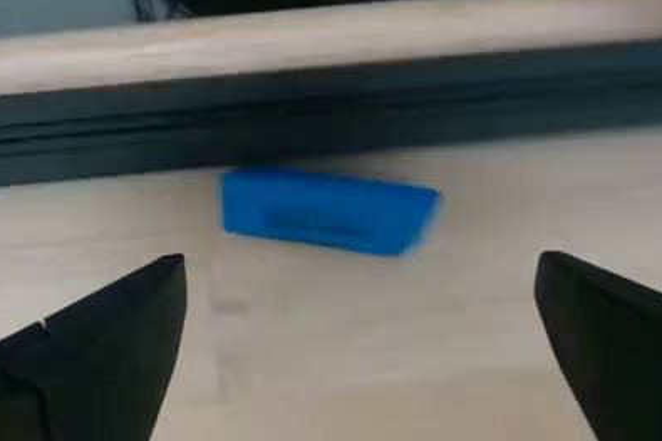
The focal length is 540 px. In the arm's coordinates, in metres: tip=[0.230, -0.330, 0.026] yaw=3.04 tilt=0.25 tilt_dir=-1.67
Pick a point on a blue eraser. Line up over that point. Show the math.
Blue eraser: at (331, 210)
Spot straight below the gripper: (349, 245)
Gap right in the image ≈ -0.005 m
Gap up in the image ≈ 0.010 m
Image right, in the arm's axes = (cos(yaw), sin(yaw)) = (cos(3.04), sin(3.04)) = (-0.995, 0.101)
Image up, in the arm's axes = (-sin(yaw), cos(yaw)) = (-0.101, -0.995)
Move = gap right · image right + gap up · image up = -0.005 · (-0.995, 0.101) + 0.010 · (-0.101, -0.995) = (0.004, -0.010) m
New position = tip + move = (0.230, -0.330) + (0.004, -0.010) = (0.234, -0.340) m
Length of the move = √(0.004² + (-0.010)²) = 0.011 m
Lined up to begin with (within 0.02 m)? 0.011 < 0.02, so yes
